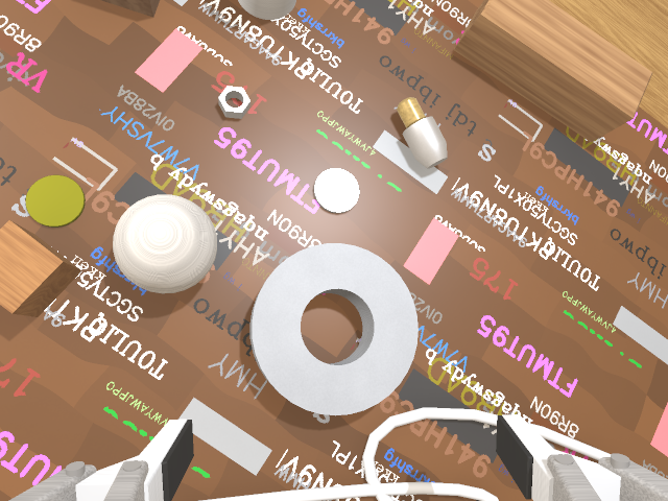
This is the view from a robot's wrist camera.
How much does the wrist need to advance for the fingertips to be even with the roll of tape at (374, 350)? Answer in a sentence. The along-axis distance from the fingertips to the roll of tape at (374, 350) works out to 0.05 m.
Robot self-check: advance 0.13 m in gripper direction; still short of the coin at (55, 200)? Yes or no? no
What two moves in the plane perpendicular to the gripper's axis would put the TCP in line with the nut at (234, 94)? Answer in a sentence. Pointing the fingers straight at the nut at (234, 94) calls for a shift of 0.05 m left and 0.13 m up.
How far should the hand move laterally to line up with the block at (30, 271)? Answer in a sentence. Centering the tool tip on the block at (30, 271) calls for a sideways translation of 0.12 m left.
I'd like to know the vertical offset, gripper frame, from my fingers' line to the coin at (55, 200). Answer in a sentence. To line the gripper up with the coin at (55, 200) in its own frame, it must move 0.08 m up.
how much do we shift the wrist sideways to center the fingers on the plug at (422, 134)
Answer in a sentence. The TCP must translate sideways to align with the plug at (422, 134), by 0.04 m right.
Which one are the fingertips closer to: the ball at (165, 243) or point (306, 124)? Answer in a sentence. Between the ball at (165, 243) and point (306, 124), my fingertips are closest to the ball at (165, 243).
Tell me if the tool tip is pointed at the roll of tape at (374, 350) with no more than 0.05 m of miss. Yes or no? yes
